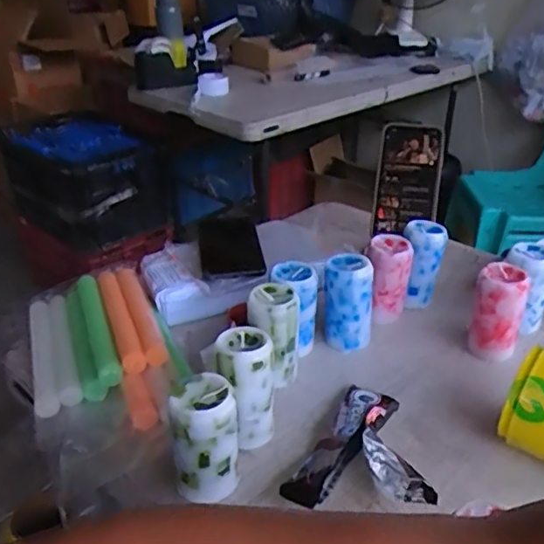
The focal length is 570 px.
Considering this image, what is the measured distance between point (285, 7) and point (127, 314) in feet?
6.314

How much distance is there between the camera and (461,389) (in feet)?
1.884

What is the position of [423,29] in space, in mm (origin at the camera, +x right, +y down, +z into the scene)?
(592, -951, 2211)

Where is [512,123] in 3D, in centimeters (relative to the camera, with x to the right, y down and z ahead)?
(91.4, -56.5, 214.7)

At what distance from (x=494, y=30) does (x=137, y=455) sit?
7.031 ft

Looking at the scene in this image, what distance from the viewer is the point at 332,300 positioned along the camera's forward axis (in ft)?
1.970

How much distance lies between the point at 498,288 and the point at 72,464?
449 millimetres

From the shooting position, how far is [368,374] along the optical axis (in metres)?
0.592

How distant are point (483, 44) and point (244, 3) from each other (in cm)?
95.9

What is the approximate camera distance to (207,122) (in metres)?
1.541

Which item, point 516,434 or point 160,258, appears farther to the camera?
point 160,258

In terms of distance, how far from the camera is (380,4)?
2.254 m

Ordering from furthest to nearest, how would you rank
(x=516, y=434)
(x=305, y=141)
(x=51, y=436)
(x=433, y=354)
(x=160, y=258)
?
(x=305, y=141) > (x=160, y=258) > (x=433, y=354) > (x=51, y=436) > (x=516, y=434)

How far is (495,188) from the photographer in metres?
1.838

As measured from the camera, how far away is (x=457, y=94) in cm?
215.8

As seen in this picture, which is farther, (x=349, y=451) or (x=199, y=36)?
(x=199, y=36)

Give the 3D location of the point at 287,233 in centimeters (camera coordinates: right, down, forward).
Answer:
(2.2, -5.4, 80.1)

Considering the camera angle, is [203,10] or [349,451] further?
[203,10]

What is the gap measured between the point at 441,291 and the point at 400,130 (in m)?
0.221

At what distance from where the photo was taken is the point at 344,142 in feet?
8.684

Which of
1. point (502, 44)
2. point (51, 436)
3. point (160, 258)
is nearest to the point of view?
point (51, 436)

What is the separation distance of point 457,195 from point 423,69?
0.476 metres

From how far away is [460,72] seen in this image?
2.016 meters
